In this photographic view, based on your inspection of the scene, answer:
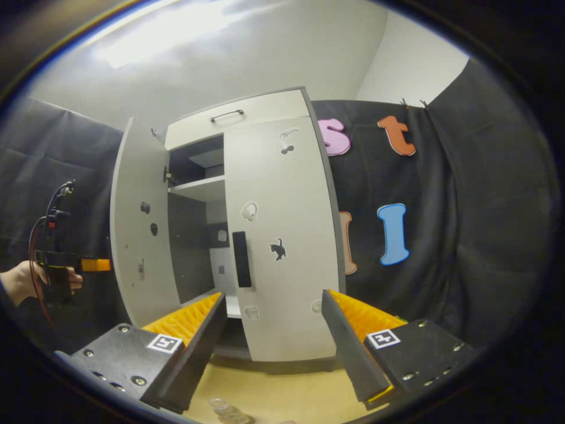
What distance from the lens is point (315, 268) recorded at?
424 mm

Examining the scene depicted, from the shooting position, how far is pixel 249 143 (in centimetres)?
49.8

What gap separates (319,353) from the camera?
38.0 cm

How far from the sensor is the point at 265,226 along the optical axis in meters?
0.455

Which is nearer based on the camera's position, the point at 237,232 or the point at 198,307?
the point at 198,307

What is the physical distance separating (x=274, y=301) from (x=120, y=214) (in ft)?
1.456

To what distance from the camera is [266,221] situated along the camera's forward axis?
0.456 m

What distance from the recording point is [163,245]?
1.535 feet

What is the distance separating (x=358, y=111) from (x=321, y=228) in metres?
0.848

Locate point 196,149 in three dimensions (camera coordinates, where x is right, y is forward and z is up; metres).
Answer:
(-0.305, 0.595, 0.257)

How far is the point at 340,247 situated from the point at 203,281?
557 mm

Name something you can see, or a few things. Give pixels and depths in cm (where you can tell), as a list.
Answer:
- clear bottle (228, 410)
- shelf (199, 188): 56.4 cm
- drawer (234, 115): 52.9 cm

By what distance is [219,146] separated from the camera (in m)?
0.609

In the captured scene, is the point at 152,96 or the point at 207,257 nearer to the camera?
the point at 207,257

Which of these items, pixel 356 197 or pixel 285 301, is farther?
pixel 356 197

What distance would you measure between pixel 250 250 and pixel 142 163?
0.409m

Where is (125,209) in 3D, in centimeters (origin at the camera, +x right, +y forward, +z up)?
(-37.0, 33.2, 1.0)

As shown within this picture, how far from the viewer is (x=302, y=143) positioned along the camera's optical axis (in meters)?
0.476
